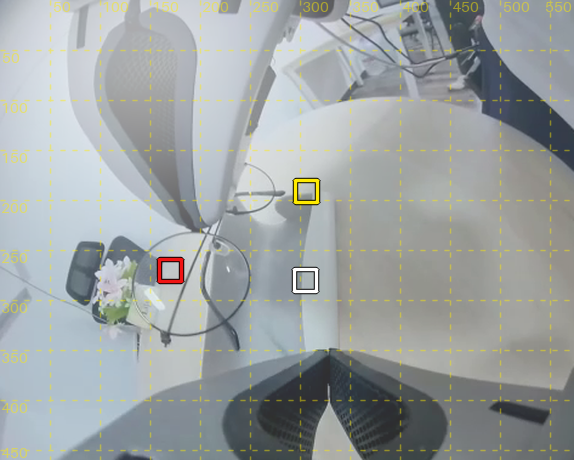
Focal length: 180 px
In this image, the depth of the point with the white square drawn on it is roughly 12.3 cm.
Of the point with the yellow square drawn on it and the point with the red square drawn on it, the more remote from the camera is the point with the red square drawn on it.
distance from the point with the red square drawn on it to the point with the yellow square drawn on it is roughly 46.7 cm
